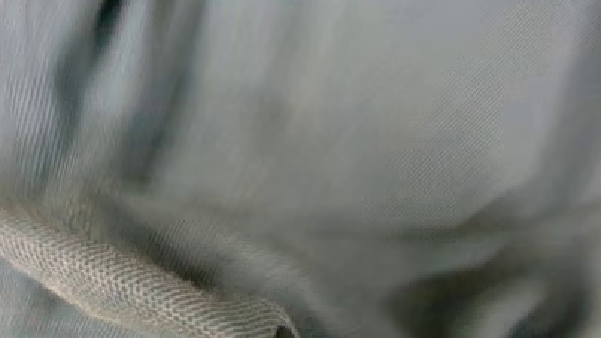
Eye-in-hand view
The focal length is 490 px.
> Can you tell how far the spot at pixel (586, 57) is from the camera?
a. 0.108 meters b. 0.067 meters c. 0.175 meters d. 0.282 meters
c.
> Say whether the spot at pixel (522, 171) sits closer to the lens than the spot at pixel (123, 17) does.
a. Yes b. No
b.
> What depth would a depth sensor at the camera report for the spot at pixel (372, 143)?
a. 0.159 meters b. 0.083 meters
a.
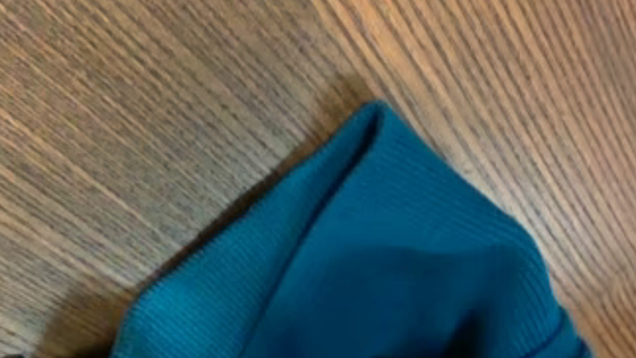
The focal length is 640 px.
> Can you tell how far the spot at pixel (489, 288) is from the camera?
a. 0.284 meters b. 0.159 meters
b.
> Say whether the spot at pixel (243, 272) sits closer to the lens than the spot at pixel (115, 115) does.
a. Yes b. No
b.
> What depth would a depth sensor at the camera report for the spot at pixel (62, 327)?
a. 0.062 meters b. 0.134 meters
b.
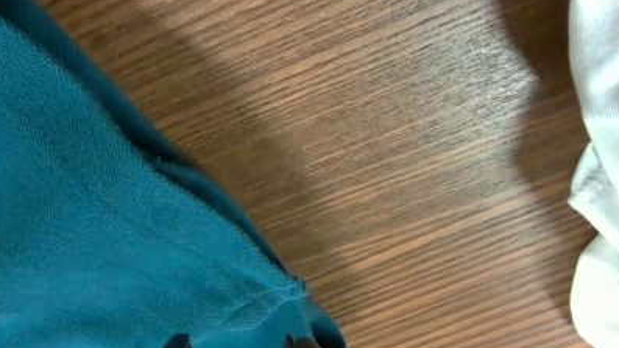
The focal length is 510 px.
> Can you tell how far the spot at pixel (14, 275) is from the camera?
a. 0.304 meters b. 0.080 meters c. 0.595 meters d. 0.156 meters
d.
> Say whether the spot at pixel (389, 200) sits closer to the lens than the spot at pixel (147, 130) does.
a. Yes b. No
b.
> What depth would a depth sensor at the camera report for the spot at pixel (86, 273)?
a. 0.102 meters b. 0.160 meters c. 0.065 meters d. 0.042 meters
b.
